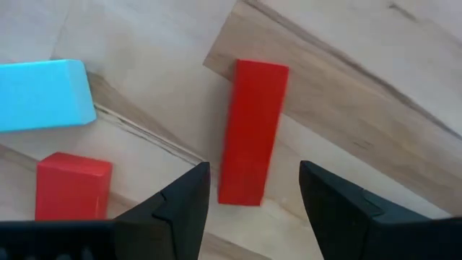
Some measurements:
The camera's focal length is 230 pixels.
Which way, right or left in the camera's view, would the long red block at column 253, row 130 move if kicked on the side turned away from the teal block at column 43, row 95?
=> left
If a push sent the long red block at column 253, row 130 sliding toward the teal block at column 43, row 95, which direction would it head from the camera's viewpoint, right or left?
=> left
